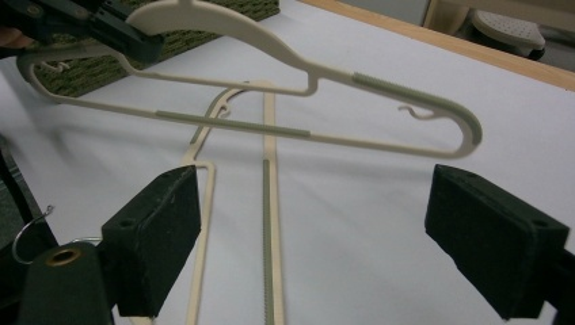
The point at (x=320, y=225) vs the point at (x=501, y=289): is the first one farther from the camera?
Yes
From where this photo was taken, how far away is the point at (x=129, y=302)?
2.7 inches
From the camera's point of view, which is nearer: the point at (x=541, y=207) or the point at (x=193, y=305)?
The point at (x=193, y=305)
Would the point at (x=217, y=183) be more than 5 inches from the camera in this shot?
Yes
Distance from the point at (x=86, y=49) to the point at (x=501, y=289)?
13.1 inches
